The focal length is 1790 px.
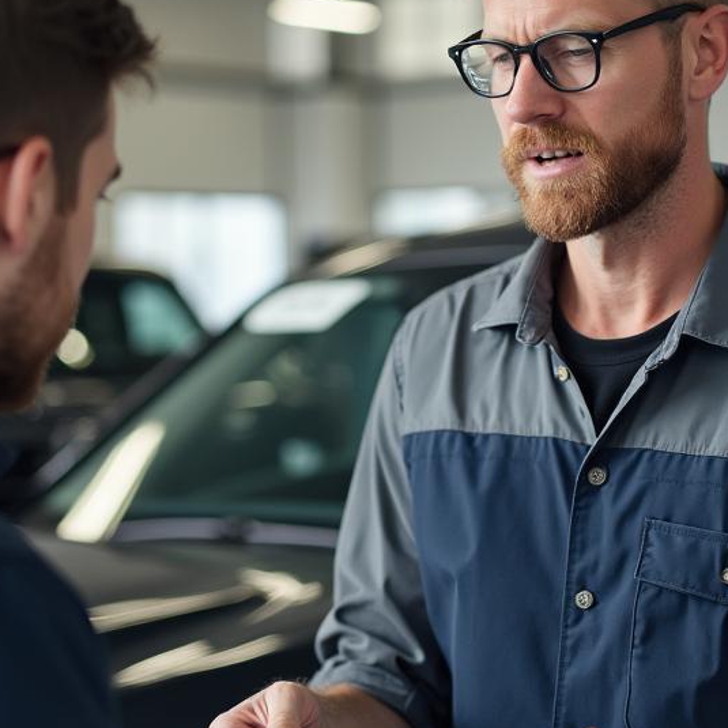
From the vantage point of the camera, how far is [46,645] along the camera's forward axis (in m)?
1.08

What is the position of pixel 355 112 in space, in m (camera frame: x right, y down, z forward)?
(-0.10, -2.90, 20.90)

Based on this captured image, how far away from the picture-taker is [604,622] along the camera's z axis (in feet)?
6.25

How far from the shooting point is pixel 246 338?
12.7ft

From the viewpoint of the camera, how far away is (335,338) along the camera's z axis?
369 cm

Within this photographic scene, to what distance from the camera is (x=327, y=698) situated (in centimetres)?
198

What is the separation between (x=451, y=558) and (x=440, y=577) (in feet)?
0.13

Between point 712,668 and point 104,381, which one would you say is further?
point 104,381

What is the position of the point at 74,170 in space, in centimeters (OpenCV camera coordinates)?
(-20, -14, 127)

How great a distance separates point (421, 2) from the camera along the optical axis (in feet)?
66.0

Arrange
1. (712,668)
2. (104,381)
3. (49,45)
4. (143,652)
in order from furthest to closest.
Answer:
(104,381) > (143,652) > (712,668) > (49,45)

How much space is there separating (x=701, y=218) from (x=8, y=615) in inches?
46.9

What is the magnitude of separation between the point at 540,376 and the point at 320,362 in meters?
1.68

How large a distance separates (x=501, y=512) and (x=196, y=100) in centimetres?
1803

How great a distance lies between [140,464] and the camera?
372 cm

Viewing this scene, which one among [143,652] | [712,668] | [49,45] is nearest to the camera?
[49,45]

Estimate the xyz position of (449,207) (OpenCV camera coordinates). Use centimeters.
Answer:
(97, -176, 2046)

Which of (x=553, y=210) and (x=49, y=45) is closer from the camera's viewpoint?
(x=49, y=45)

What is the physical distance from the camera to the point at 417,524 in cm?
210

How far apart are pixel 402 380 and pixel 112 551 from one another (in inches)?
53.3

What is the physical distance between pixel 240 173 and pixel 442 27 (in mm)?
2753

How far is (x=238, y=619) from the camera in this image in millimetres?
2946
